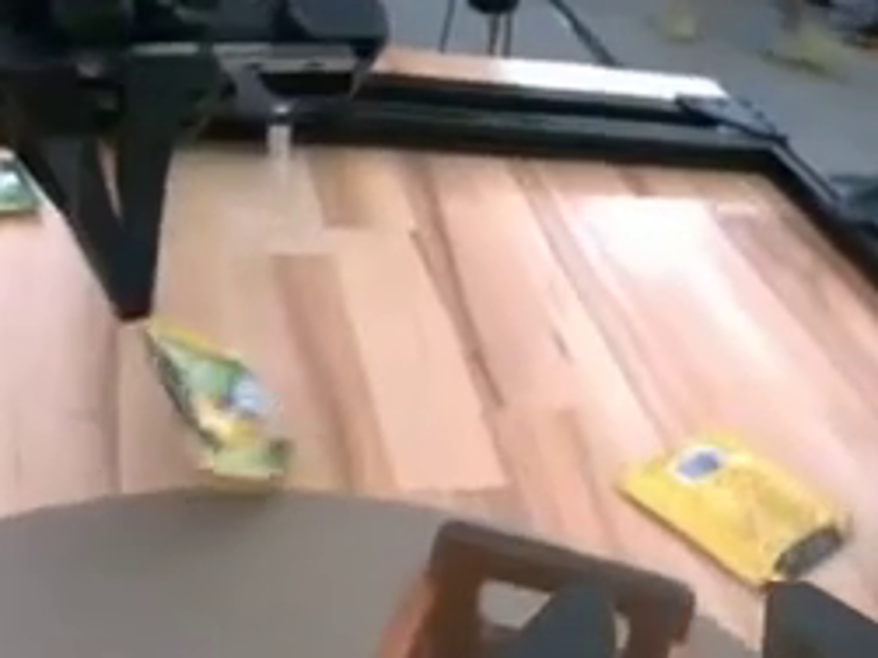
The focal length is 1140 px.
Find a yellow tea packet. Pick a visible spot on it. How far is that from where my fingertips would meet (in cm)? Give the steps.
Where the fingertips would meet: pixel (708, 627), depth ≈ 10.9 cm
Yellow tea packet: pixel (711, 484), depth ≈ 43.8 cm
Ahead = object depth − fingertip depth = 43.8 − 10.9 = 32.9 cm
Right of the fingertips ≈ 3.3 cm
Down from the fingertips ≈ 0.1 cm
Total distance = √(ahead² + right² + down²) = √(32.9² + 3.3² + 0.1²) = 33.1 cm
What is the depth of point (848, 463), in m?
0.483
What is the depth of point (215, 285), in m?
0.496
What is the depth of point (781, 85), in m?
3.838
